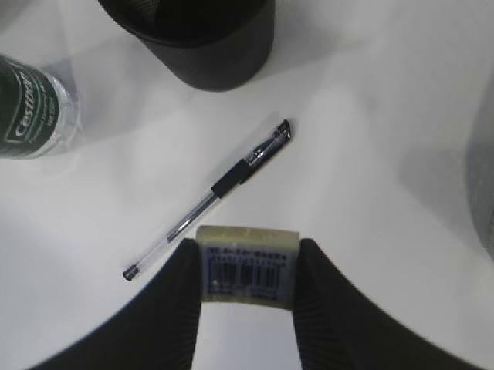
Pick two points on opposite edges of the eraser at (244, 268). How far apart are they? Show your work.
Real size ≈ 2.3 cm
Opposite edges: (241, 303), (248, 227)
Apparent size = √((248 − 241)² + (303 − 227)²) = 76 px
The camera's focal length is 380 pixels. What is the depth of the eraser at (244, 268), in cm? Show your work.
Depth = focal length × real size / apparent size = 380 × 2.3 / 76 = 11.5 cm
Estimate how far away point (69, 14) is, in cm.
26.7
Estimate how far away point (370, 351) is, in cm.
6.3
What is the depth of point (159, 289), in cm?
8.6
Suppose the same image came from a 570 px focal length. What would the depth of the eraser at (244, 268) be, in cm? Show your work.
Depth = focal length × real size / apparent size = 570 × 2.3 / 76 = 17.2 cm
